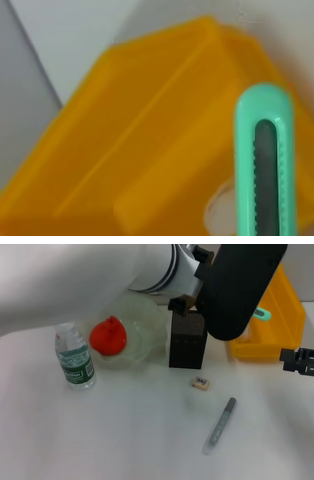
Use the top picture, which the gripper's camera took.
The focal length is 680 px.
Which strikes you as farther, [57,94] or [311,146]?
[57,94]

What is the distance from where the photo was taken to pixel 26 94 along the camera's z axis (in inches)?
24.28

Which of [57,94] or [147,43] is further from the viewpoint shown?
[57,94]

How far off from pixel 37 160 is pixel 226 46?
0.477 ft

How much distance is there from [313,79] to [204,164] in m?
0.104

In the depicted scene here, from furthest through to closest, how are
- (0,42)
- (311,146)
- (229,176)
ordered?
(0,42) → (229,176) → (311,146)

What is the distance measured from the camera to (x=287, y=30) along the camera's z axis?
0.452 m

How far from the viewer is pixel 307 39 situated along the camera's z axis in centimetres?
44.2

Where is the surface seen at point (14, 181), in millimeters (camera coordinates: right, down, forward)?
(-100, 44, 468)

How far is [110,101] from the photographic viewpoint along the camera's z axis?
1.404 ft

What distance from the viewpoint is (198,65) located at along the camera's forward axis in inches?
17.16

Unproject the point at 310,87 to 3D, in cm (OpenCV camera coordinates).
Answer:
(9.6, -1.9, 44.1)

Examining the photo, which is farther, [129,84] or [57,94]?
[57,94]

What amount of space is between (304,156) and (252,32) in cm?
11.8

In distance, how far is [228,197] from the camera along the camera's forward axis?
0.432 metres

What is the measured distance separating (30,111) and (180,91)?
0.199 metres

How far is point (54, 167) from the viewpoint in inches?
18.26

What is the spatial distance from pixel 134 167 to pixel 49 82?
6.63 inches

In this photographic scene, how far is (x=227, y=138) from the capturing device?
48.4 centimetres

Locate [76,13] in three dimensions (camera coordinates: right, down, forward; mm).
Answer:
(-72, -92, 607)

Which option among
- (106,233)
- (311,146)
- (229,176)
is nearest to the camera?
(311,146)

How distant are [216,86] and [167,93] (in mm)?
41

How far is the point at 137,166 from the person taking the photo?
1.715 ft
